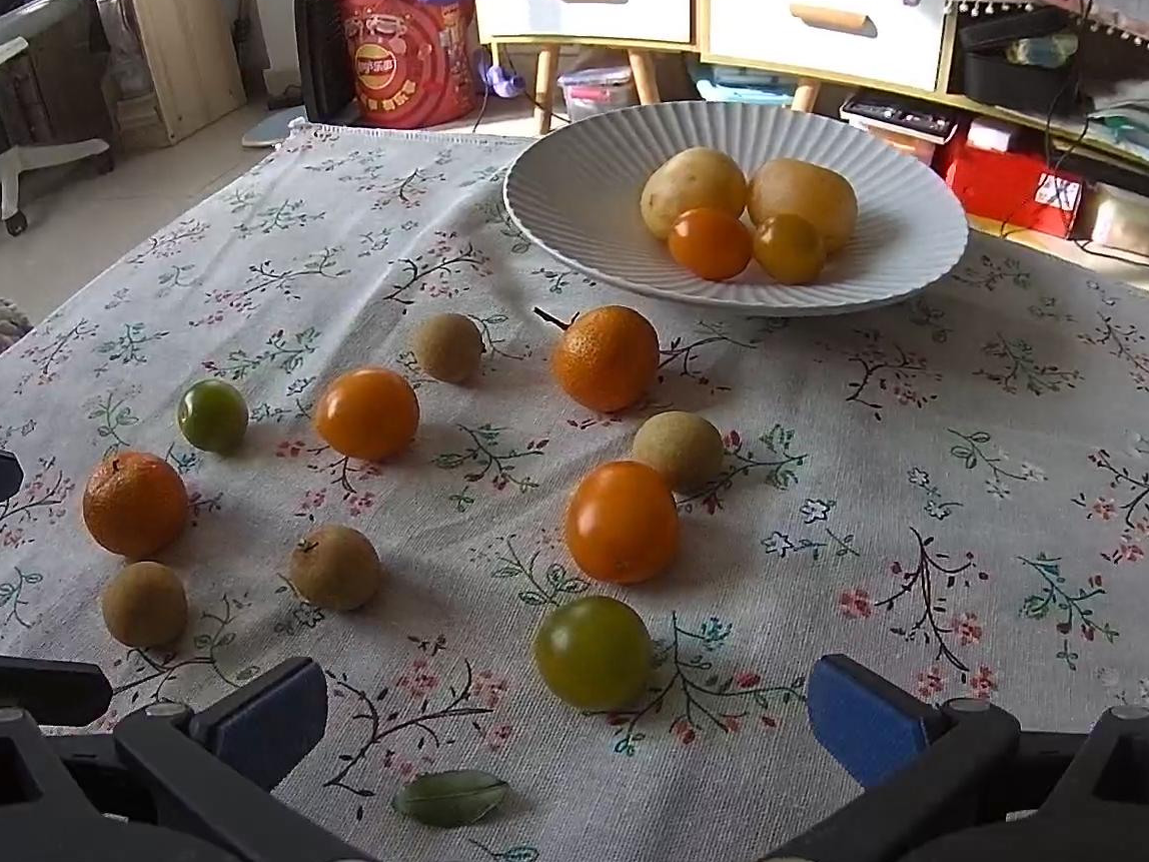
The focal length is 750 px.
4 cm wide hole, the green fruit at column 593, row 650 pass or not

Yes

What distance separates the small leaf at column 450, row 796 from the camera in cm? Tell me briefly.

17.1 cm from the camera.

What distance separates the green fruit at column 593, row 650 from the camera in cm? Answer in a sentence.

I'd estimate 17.5 cm.

